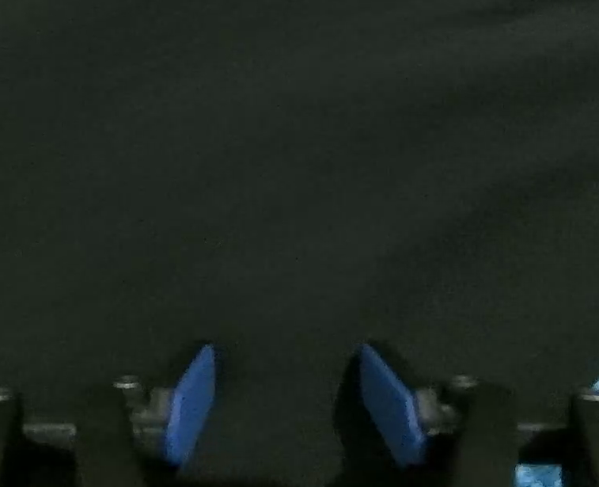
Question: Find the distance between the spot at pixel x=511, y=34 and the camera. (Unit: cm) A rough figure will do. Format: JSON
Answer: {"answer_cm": 21}

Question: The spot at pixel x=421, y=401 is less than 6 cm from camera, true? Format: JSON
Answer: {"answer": false}

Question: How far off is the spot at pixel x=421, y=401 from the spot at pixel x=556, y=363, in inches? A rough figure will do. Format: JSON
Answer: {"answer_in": 3}

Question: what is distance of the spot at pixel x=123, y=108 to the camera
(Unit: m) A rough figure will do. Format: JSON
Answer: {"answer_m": 0.17}

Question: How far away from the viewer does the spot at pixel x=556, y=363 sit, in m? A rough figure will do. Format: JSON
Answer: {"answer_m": 0.16}

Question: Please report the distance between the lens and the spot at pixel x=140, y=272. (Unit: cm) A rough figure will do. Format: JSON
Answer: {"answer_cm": 16}

